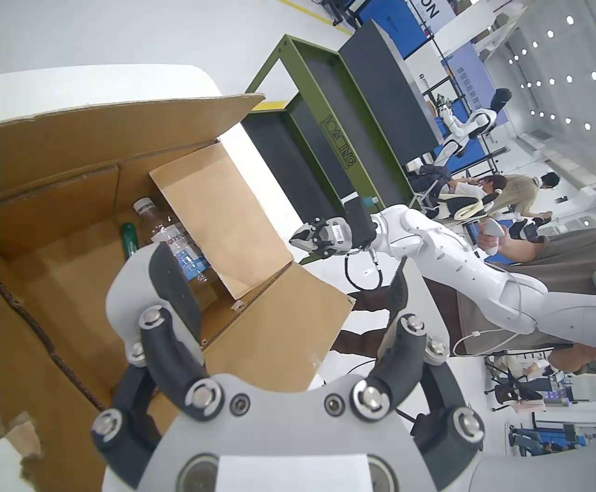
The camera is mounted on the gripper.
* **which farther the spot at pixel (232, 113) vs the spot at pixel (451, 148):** The spot at pixel (451, 148).
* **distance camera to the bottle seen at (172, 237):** 13.9 inches.
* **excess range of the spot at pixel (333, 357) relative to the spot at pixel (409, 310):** 54.6 inches.
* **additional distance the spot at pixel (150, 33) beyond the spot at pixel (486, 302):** 29.9 inches.
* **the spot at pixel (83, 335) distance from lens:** 11.7 inches.
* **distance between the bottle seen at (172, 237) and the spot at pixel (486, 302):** 24.9 inches.
